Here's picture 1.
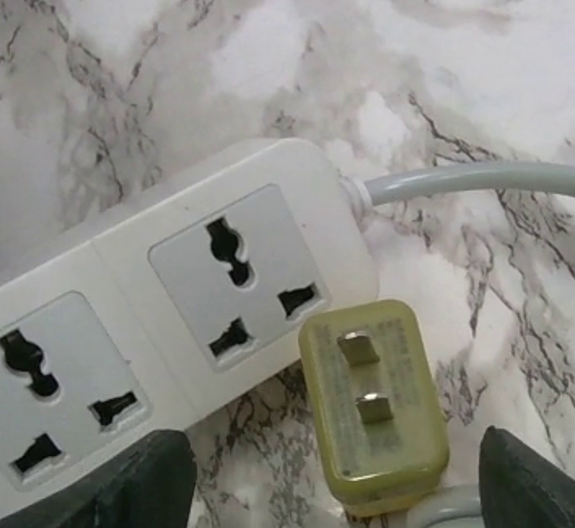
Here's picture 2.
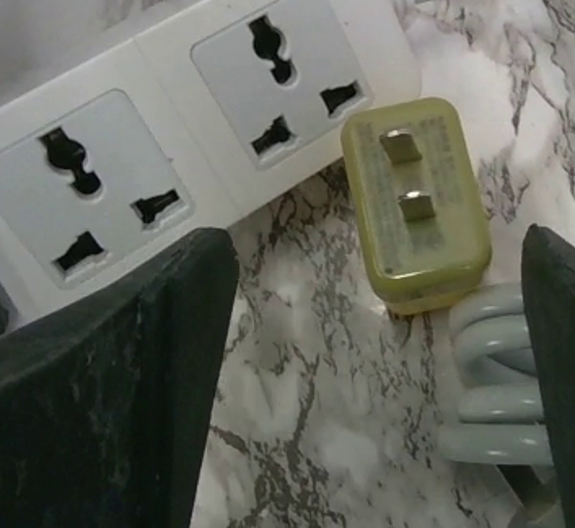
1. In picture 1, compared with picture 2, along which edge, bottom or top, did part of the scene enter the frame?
top
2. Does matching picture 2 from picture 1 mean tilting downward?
yes
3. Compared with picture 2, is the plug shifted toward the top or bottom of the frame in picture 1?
bottom
